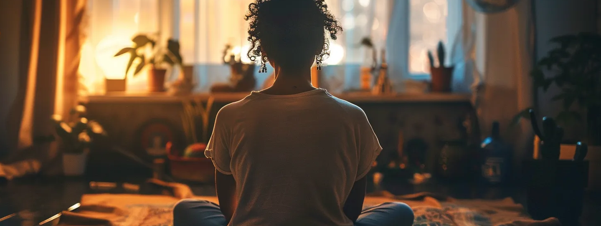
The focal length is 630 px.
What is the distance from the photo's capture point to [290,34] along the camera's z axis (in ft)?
3.91

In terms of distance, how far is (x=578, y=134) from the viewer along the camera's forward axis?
11.1ft

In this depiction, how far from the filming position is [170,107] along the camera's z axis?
12.3 ft

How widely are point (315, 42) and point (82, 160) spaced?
8.55 ft

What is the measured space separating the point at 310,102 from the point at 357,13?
103 inches

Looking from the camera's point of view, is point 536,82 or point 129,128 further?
point 129,128

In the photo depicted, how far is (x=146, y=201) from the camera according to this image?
276 centimetres

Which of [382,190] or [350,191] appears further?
[382,190]

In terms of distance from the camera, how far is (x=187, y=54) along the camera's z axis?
149 inches

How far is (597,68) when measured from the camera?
306 centimetres

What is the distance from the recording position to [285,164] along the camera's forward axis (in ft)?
3.68

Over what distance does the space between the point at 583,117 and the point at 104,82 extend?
270cm

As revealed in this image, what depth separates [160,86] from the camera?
368 cm

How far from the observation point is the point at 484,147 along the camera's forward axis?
337cm

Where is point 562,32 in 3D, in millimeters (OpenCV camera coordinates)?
(1412, -431, 3431)

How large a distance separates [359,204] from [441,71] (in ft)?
8.09

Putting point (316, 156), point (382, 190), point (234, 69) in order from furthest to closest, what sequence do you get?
point (234, 69)
point (382, 190)
point (316, 156)

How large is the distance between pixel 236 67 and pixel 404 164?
1107 millimetres

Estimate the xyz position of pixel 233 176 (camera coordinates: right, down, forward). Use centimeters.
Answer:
(-14, 13, 127)

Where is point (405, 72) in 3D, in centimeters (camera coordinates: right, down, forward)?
(63, -24, 379)

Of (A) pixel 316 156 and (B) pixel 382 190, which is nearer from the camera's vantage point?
(A) pixel 316 156

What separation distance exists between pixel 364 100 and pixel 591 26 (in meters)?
1.27

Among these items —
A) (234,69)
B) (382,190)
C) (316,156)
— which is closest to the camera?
(316,156)
